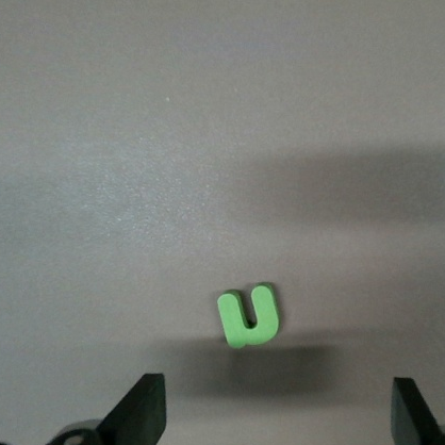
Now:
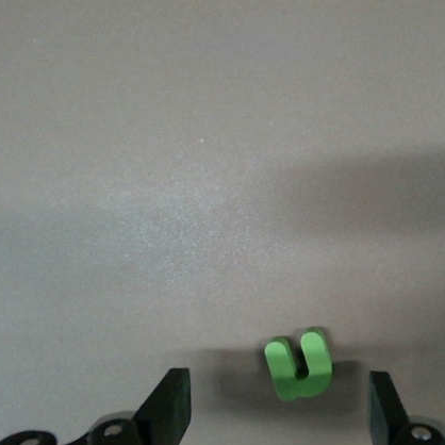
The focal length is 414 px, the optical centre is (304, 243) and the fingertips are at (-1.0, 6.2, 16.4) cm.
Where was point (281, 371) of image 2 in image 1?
[231, 319]
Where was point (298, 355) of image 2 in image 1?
[248, 306]
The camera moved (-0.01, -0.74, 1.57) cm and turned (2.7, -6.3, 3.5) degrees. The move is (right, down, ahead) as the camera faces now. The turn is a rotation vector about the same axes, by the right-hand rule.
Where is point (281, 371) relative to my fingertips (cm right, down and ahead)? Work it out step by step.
Same point in image 1: (231, 319)
Lens distortion: small
Corrected for the turn = (231, 319) rotated by (-2.7, 6.3, -3.5) degrees = (282, 341)
Parallax in y = 341 - 371 = -30 px
Pixels from centre = 341 - 243 = 98 px
Depth = (focal length · move down - pixels from centre · move ahead) / parallax = (414 · (-0.74) - 98 · 1.57) / (-30) = (-306.36 - 153.86) / (-30) = -460.22 / (-30) = 15.3 cm
Right of the camera = (x - centre x) · depth / focal length = (281 - 304) · 15.3 / 414 = -0.9 cm
Down from the camera = (y - centre y) · depth / focal length = (371 - 243) · 15.3 / 414 = 4.7 cm
From the fingertips = (right, down, depth) - fingertips = (-0.9, 4.7, 15.3) - (-1.0, 6.2, 16.4) = (0.1, -1.5, -1.1) cm
If I closed now, would that point be between the fingertips? maybe
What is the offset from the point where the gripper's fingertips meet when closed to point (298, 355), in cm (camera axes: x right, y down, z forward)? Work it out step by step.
Same point in image 1: (248, 306)
Lens distortion: small
Corrected for the turn = (248, 306) rotated by (-2.7, 6.3, -3.5) degrees = (298, 327)
Parallax in y = 327 - 355 = -28 px
Pixels from centre = 327 - 243 = 84 px
Depth = (focal length · move down - pixels from centre · move ahead) / parallax = (414 · (-0.74) - 84 · 1.57) / (-28) = (-306.36 - 131.88) / (-28) = -438.24 / (-28) = 15.7 cm
Right of the camera = (x - centre x) · depth / focal length = (298 - 304) · 15.7 / 414 = -0.2 cm
Down from the camera = (y - centre y) · depth / focal length = (355 - 243) · 15.7 / 414 = 4.2 cm
From the fingertips = (right, down, depth) - fingertips = (-0.2, 4.2, 15.7) - (-1.0, 6.2, 16.4) = (0.8, -2.0, -0.7) cm
If I closed now, would that point be between the fingertips? no
